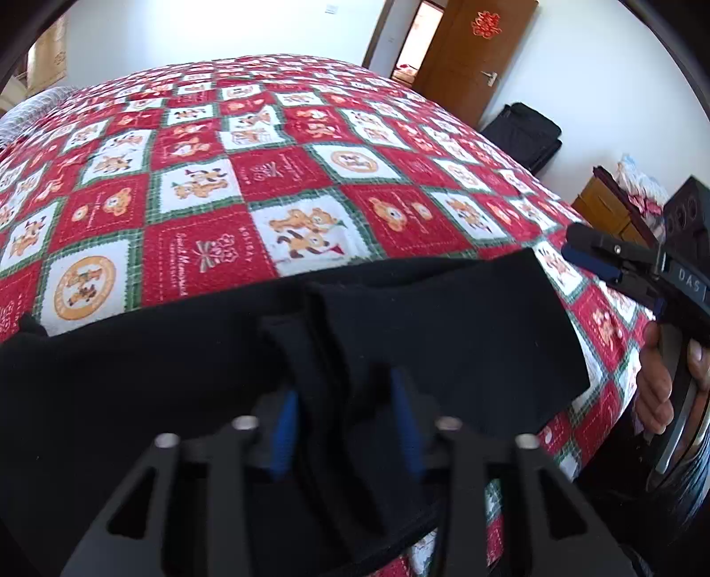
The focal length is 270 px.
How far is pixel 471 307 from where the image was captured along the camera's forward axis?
0.158 metres

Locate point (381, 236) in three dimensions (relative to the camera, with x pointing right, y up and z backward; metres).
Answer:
(0.027, 0.051, -0.203)

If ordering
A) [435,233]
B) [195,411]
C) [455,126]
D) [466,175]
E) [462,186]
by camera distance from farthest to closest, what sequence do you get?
[455,126]
[466,175]
[462,186]
[435,233]
[195,411]

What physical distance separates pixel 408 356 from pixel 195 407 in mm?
100

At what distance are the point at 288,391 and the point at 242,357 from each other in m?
0.030

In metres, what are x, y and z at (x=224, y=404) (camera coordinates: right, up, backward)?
(-0.052, -0.043, -0.102)

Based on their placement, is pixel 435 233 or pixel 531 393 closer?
pixel 531 393

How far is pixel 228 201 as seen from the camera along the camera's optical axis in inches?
7.59

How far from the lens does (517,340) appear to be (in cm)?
15.9

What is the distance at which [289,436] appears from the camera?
0.082 meters

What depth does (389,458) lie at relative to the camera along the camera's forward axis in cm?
10.9

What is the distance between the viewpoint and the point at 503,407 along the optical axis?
13.5cm

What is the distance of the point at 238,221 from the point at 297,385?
13.6 cm

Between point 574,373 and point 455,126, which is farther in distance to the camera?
point 455,126

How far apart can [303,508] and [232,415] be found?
5.1cm

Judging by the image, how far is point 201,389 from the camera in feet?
0.331

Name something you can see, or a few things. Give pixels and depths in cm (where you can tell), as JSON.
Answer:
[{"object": "wooden door", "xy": [471, 58]}, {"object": "cabinet", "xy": [608, 209]}, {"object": "black suitcase", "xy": [524, 133], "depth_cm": 148.5}]

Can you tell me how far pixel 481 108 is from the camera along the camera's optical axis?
68.11 inches
